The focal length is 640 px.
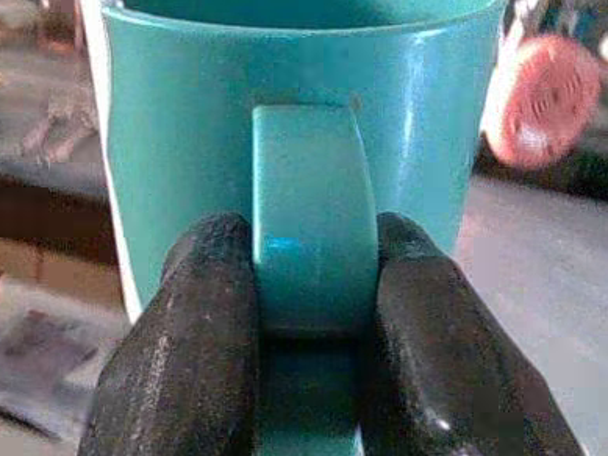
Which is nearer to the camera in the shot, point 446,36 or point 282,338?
point 282,338

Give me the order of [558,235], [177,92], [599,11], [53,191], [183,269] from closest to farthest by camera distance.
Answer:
[183,269], [177,92], [53,191], [558,235], [599,11]

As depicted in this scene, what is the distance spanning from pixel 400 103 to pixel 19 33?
978 millimetres

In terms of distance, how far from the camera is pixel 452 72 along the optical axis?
105mm

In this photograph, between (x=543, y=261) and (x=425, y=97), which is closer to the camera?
(x=425, y=97)

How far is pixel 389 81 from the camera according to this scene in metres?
0.10

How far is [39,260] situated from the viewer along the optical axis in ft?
3.44

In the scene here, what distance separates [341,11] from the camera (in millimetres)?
176

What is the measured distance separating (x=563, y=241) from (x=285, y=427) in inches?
24.01

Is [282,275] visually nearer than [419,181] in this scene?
Yes

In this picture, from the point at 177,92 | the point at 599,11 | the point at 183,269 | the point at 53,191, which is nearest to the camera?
the point at 183,269

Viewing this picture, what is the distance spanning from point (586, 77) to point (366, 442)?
75.4 cm

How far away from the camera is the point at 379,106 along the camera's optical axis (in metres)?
0.10

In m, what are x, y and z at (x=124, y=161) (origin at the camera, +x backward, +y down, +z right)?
(-0.114, -0.012, -0.033)

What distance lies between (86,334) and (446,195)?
38.52 inches

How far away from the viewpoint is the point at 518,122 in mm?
719

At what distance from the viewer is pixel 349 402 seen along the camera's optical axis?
0.08m

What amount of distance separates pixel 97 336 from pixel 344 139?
100.9cm

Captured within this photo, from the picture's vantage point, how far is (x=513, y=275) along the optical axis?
1.699 feet

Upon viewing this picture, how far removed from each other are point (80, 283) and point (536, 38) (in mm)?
792

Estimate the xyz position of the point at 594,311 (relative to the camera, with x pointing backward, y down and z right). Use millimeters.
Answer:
(-485, 61, 212)

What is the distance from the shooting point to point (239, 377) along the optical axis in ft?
0.20

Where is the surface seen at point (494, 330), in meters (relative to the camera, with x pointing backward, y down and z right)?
(-0.068, 0.011, 0.020)
